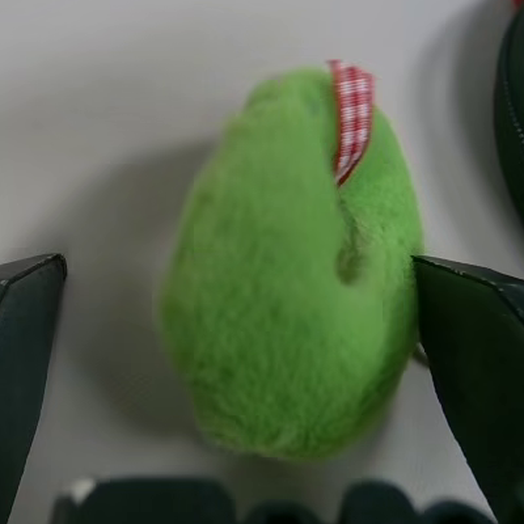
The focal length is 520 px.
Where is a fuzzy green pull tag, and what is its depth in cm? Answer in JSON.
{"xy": [294, 266], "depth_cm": 7.2}
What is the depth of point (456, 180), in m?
0.127
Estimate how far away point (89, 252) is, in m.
0.105
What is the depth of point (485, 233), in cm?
12.1
